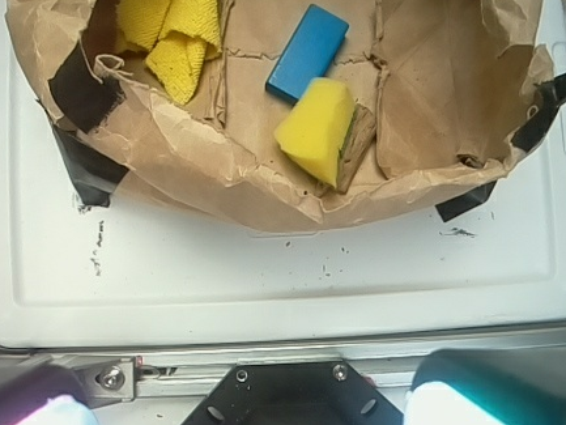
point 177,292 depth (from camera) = 27cm
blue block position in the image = 306,51
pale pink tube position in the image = pale pink tube not found
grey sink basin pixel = not in frame
